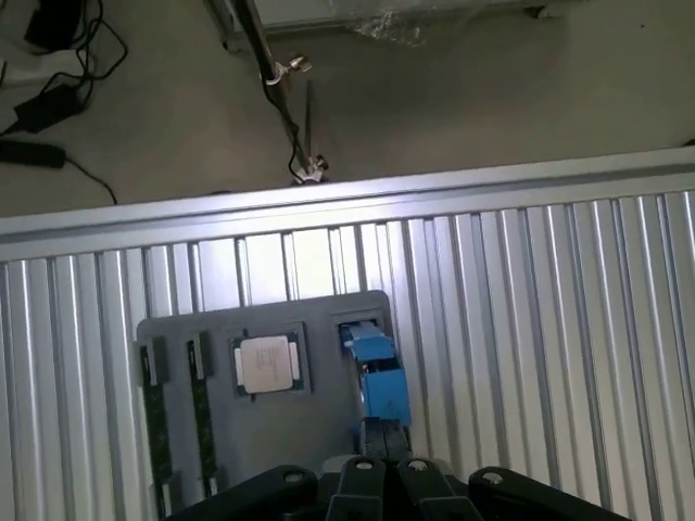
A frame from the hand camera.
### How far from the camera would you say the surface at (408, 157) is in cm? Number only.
121.5

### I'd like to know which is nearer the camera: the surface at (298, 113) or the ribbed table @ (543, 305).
ribbed table @ (543, 305)

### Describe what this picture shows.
A grey tray holding two thin green circuit boards, a square chip and a blue object sits on a ribbed metal surface, with a black gripper at the bottom edge and cables on the floor beyond.

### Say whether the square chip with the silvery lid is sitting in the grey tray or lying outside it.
The chip is sitting in a recess in the grey tray.

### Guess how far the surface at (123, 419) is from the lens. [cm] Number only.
34.6

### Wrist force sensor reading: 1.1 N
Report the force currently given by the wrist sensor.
The wrist force sensor reads 1.1 N.

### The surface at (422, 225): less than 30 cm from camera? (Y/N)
N

